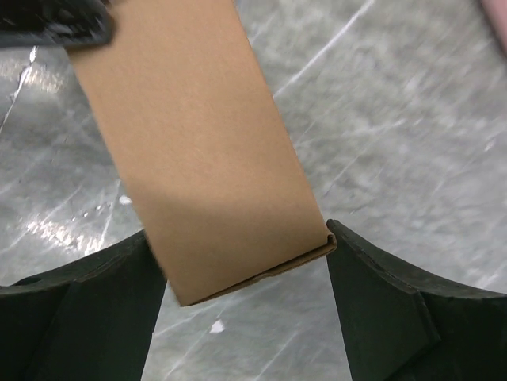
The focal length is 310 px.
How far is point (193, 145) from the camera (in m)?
0.110
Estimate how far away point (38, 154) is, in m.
0.194
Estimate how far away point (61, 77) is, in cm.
19.7
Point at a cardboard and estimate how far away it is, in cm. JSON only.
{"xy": [191, 125], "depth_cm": 10.9}
